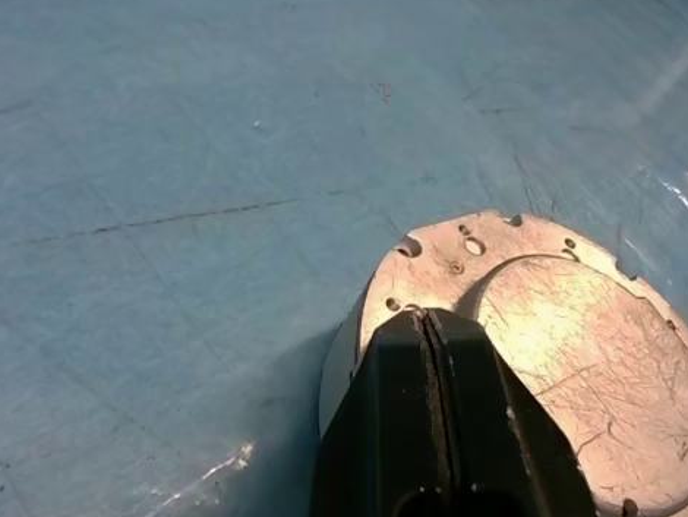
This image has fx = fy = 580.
From the camera's point of view, is the surface at (374, 362) or the surface at (157, 16) farther away? the surface at (157, 16)
From the camera's point of view, is the surface at (223, 104) or the surface at (139, 252) farther away? the surface at (223, 104)
From the camera's point of view, is the surface at (590, 87) or the surface at (189, 306) farther away? the surface at (590, 87)
distance camera the surface at (34, 279)
Roughly is fine. 14cm
How long would a straight line from the surface at (139, 252) to the surface at (157, 16) be? Roughly is fine. 11cm
If you stretched a string from the surface at (374, 362) straight to the surface at (189, 306), how long would it be? Roughly is fine. 9cm
